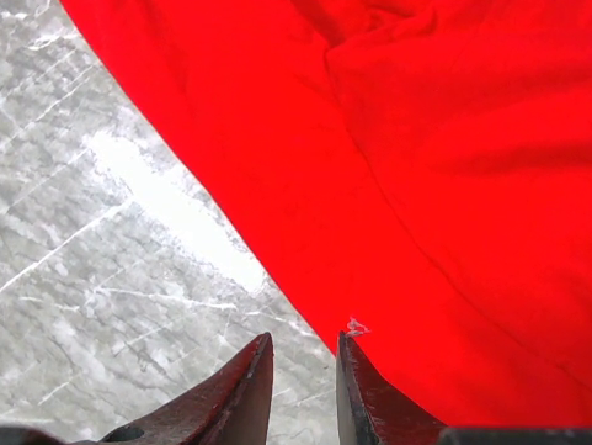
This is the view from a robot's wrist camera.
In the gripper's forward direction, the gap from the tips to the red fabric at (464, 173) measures 105 millimetres.
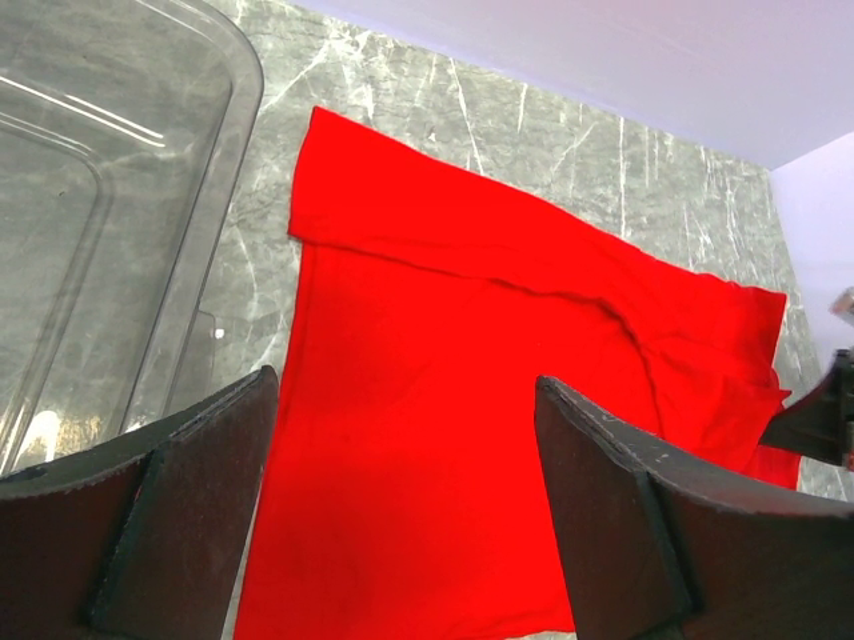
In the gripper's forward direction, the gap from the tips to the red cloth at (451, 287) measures 210 millimetres.
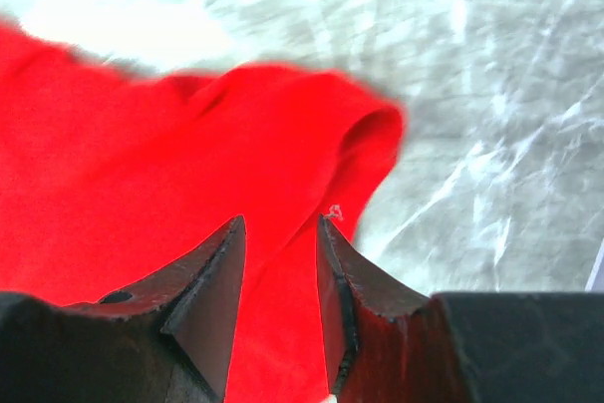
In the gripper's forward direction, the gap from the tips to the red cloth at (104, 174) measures 72 millimetres.
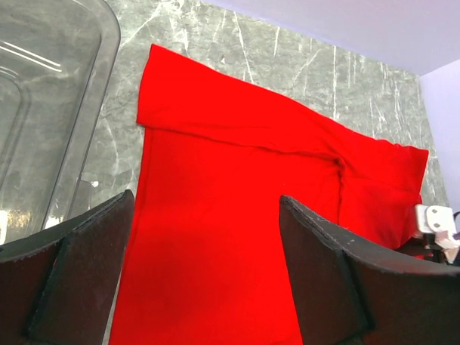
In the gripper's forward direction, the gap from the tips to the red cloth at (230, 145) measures 197 millimetres.
